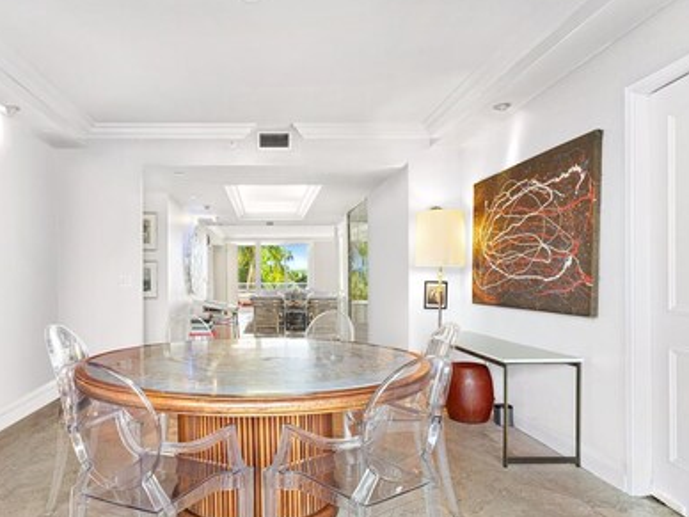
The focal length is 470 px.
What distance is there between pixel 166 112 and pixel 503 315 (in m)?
3.27

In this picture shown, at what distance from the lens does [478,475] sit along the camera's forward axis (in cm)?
279

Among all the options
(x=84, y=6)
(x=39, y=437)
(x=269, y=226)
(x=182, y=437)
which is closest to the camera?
(x=182, y=437)

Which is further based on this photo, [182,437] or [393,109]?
[393,109]

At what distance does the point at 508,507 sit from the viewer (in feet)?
7.93

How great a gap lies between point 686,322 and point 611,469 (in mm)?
923

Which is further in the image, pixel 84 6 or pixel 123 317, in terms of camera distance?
pixel 123 317

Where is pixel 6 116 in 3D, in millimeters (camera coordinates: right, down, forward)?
(-2609, -1093, 3308)

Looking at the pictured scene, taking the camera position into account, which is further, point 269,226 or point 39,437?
point 269,226

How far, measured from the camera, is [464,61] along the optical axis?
133 inches

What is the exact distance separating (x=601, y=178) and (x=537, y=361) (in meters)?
1.10

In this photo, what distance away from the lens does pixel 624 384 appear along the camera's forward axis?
273 cm

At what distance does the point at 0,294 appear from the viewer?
3189 mm

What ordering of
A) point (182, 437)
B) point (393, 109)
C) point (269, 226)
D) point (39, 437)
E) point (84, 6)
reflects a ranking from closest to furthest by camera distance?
point (182, 437) < point (84, 6) < point (39, 437) < point (393, 109) < point (269, 226)

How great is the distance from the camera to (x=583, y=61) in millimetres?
3085

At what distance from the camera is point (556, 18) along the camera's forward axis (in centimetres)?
277

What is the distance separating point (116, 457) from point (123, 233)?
3010 millimetres

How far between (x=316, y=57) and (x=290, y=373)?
2.17 meters

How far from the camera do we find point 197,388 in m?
1.61

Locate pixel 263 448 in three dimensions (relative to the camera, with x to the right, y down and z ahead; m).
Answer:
(-0.35, 0.80, 1.91)

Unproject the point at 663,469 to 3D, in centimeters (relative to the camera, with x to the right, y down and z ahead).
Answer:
(155, 107, 258)

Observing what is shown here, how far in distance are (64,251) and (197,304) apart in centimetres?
392

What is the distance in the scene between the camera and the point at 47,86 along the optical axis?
3.24 m
